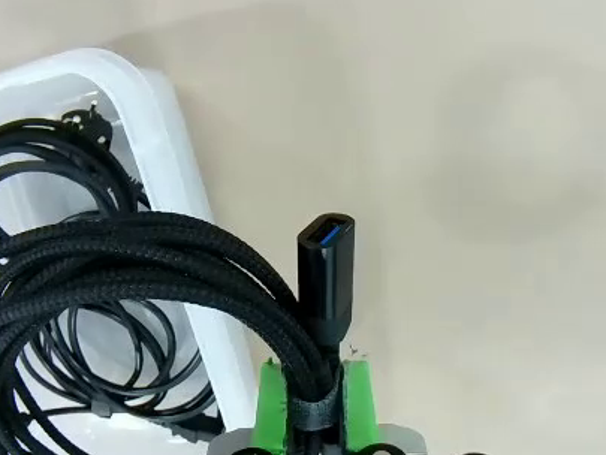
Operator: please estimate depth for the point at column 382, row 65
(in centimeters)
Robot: Estimated at 32 centimeters.
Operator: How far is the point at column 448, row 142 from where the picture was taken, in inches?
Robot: It's 13 inches away.
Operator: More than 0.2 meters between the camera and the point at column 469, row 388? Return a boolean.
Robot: True
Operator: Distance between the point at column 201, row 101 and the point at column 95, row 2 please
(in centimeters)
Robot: Roughly 10 centimeters.
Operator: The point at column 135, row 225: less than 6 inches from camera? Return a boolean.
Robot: True
